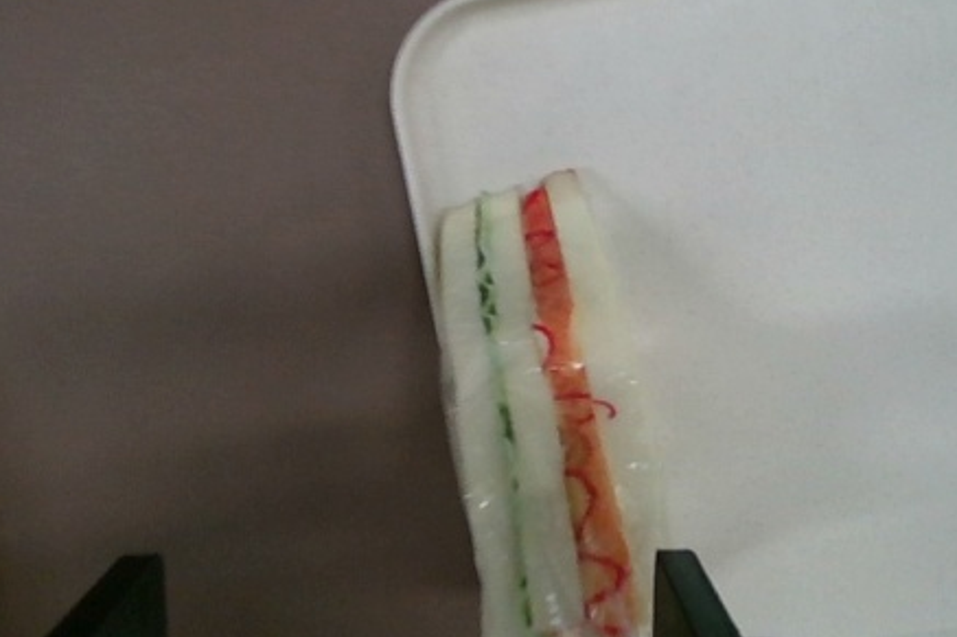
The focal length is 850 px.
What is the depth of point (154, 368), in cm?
30.2
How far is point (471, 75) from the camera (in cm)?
28.1
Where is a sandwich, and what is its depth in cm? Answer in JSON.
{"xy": [548, 434], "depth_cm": 22.4}
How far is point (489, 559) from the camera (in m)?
0.207
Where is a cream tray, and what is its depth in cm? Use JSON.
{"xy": [918, 195], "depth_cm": 27.8}
